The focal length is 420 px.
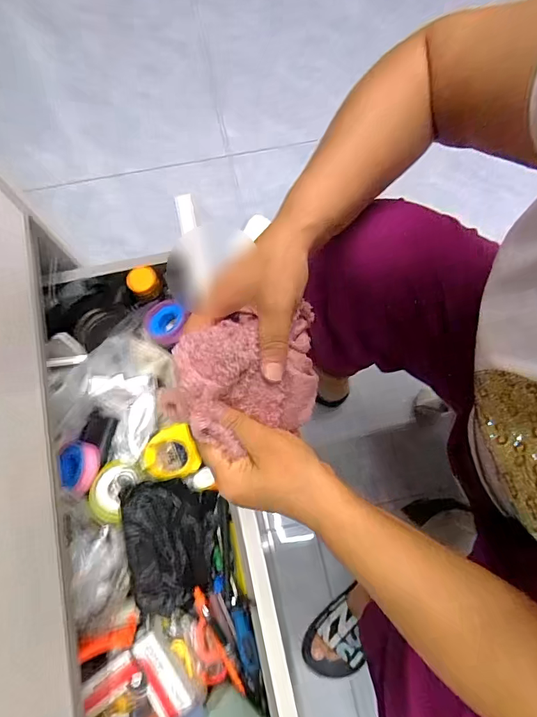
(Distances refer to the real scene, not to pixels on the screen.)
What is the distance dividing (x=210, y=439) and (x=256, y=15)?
1371 millimetres

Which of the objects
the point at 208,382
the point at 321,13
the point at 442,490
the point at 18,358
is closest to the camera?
the point at 208,382

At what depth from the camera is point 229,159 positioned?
3.411ft

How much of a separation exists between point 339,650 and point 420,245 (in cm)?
69.5

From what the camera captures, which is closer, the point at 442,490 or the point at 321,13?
the point at 442,490

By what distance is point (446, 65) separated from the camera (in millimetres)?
342

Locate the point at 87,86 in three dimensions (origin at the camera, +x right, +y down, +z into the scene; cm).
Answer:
(-49.6, -74.2, 113.8)

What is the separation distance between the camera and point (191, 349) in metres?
0.305

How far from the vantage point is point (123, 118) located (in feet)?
3.732

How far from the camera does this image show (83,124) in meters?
1.110

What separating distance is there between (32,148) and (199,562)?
110.0cm

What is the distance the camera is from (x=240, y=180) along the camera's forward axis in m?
1.021

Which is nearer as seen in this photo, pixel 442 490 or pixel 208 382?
pixel 208 382

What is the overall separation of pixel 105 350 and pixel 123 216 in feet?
1.718

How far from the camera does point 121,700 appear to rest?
1.721ft

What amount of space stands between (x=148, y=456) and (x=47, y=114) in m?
1.077

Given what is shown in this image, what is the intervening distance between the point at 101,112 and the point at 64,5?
1.984ft

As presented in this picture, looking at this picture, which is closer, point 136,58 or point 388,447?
point 388,447

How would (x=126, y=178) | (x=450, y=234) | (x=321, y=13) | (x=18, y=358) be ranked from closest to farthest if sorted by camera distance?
(x=450, y=234) → (x=18, y=358) → (x=126, y=178) → (x=321, y=13)

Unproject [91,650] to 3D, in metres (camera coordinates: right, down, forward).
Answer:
(-0.238, 0.391, 0.557)

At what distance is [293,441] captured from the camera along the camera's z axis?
0.322m

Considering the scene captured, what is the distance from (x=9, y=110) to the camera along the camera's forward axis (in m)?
1.157

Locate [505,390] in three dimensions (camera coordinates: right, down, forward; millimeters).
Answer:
(176, 23, 309)
